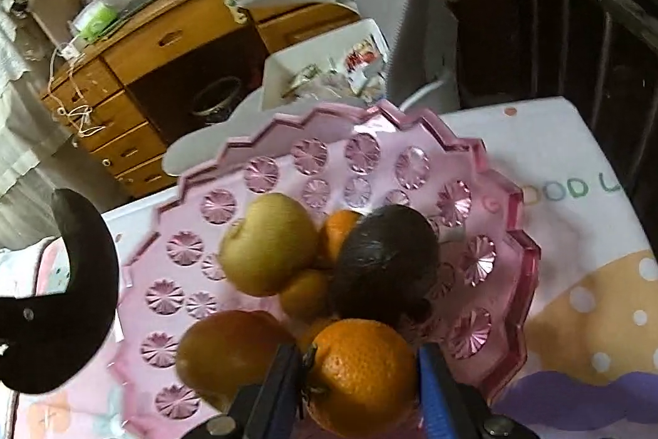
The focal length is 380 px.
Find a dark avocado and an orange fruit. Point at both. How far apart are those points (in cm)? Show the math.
Dark avocado: at (389, 255), depth ≈ 20.4 cm
Orange fruit: at (362, 379), depth ≈ 11.1 cm
Offset across the image ≈ 4.0 cm
Depth offset = 20.4 - 11.1 = 9.3 cm
Total distance = sqrt(offset across the image^2 + depth offset^2) = sqrt(4.0^2 + 9.3^2) = 10.1 cm
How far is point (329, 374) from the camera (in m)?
0.114
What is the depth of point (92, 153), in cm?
118.5
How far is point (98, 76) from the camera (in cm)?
93.6
